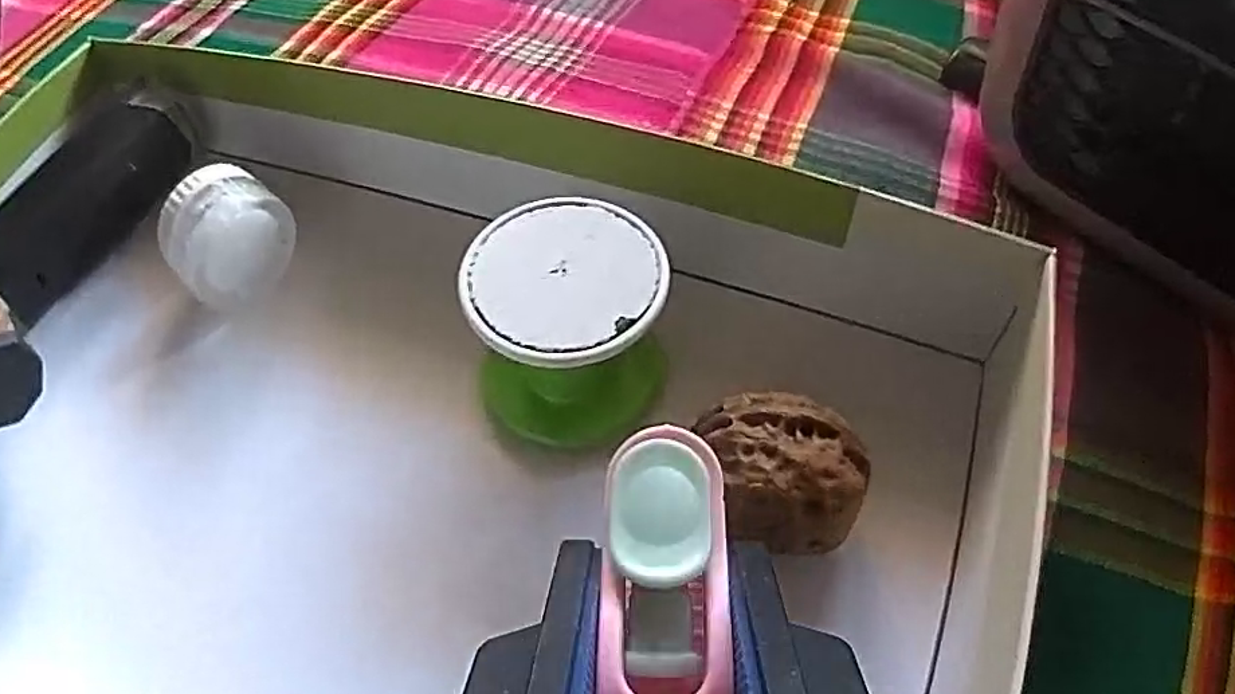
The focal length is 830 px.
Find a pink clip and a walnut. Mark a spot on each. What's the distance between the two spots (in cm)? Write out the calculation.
Pink clip: at (662, 559), depth ≈ 11.0 cm
Walnut: at (789, 455), depth ≈ 12.3 cm
Gap across the image ≈ 2.3 cm
Depth gap = 12.3 - 11.0 = 1.3 cm
Straight-line distance = √(gap across the image² + depth gap²) = √(2.3² + 1.3²) = 2.6 cm
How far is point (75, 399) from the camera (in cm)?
15.0
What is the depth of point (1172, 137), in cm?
14.7
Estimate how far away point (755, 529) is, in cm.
12.5
